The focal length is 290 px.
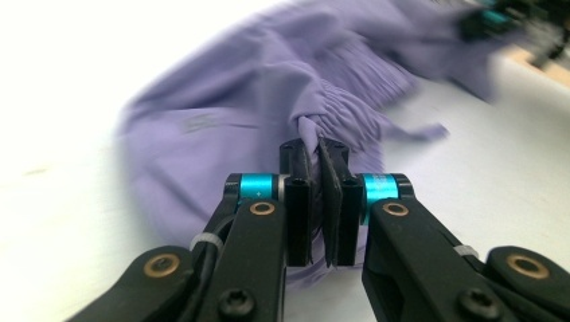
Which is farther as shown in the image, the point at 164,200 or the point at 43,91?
the point at 43,91

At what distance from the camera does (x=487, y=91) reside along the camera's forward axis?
281 mm

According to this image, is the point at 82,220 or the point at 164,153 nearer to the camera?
the point at 82,220

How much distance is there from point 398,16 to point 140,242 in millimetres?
255

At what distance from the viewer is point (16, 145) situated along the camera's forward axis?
0.163 metres

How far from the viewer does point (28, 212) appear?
0.461 feet

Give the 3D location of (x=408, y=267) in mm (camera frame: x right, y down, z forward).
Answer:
(24, 21, 56)

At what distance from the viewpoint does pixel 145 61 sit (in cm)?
23.0

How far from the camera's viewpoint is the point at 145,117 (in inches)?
7.22

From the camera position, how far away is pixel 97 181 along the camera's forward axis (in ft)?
0.515

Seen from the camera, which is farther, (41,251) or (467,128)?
(467,128)

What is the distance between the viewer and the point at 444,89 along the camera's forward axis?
27.9 centimetres

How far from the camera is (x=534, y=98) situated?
0.297 meters

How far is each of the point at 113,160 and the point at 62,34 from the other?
14.7 cm

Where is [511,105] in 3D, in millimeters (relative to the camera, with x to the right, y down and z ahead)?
(220, -54, 281)

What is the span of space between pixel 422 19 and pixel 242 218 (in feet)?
0.857

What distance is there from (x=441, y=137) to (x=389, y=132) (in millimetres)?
48
